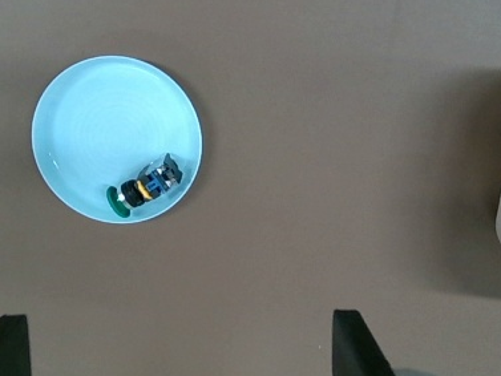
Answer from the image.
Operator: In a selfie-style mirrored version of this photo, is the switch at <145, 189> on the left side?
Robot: no
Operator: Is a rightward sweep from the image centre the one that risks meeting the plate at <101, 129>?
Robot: no
